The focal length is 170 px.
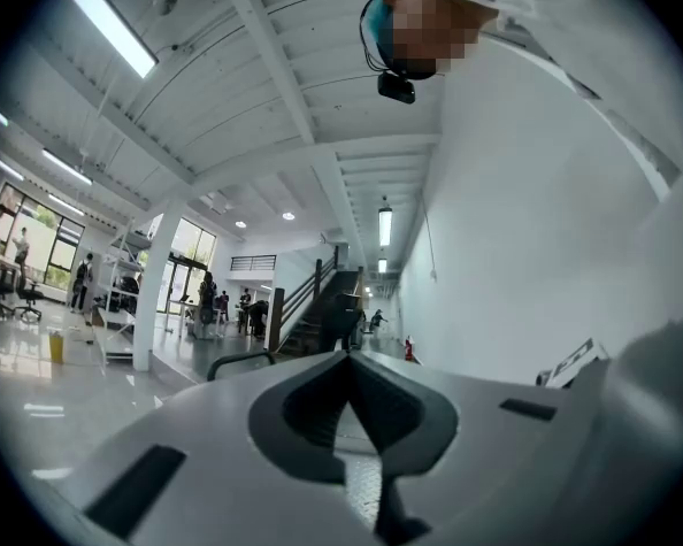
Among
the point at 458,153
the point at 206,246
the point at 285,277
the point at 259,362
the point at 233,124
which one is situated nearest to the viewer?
the point at 458,153

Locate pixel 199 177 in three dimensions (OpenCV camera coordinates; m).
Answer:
(-2.036, -1.333, 1.898)

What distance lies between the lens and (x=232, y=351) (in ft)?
9.31

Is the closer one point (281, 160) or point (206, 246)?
point (281, 160)

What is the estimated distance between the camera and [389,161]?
71.11 inches

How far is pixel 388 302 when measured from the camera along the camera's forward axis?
556.4cm

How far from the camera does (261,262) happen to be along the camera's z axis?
5995mm

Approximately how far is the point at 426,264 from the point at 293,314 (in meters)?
3.01

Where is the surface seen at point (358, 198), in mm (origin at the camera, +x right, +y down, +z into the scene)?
(251, -1159, 2538)

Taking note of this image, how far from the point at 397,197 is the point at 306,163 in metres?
1.45

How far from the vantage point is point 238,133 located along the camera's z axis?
143.6 cm

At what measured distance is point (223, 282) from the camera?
5967mm

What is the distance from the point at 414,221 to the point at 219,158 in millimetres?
3229

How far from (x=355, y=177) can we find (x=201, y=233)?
6.91m

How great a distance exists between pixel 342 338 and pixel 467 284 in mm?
1368

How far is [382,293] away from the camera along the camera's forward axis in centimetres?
563.9

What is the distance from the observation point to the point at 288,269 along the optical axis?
12.243 feet

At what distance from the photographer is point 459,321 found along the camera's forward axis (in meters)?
1.21

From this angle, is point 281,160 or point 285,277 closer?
point 281,160

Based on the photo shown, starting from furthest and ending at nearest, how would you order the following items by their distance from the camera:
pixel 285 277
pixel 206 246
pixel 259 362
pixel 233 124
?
pixel 206 246, pixel 285 277, pixel 259 362, pixel 233 124

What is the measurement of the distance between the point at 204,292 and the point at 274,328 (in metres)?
1.94

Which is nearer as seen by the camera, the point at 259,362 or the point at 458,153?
the point at 458,153

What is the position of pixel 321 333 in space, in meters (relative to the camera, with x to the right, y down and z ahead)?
(-0.213, 0.638, 1.761)
